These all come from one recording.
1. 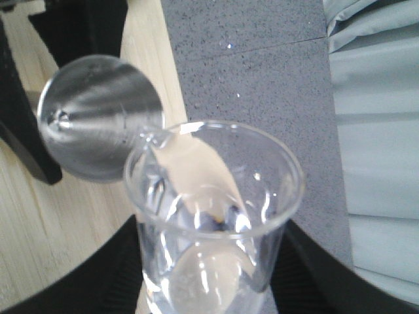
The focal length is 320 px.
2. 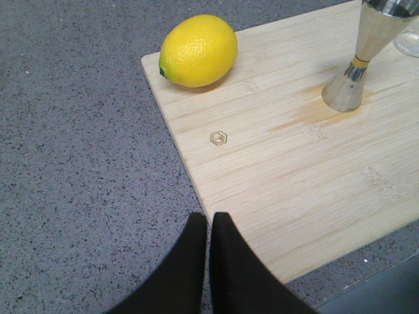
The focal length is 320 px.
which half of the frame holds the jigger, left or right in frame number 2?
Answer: Right.
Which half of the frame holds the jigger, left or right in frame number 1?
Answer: Left.
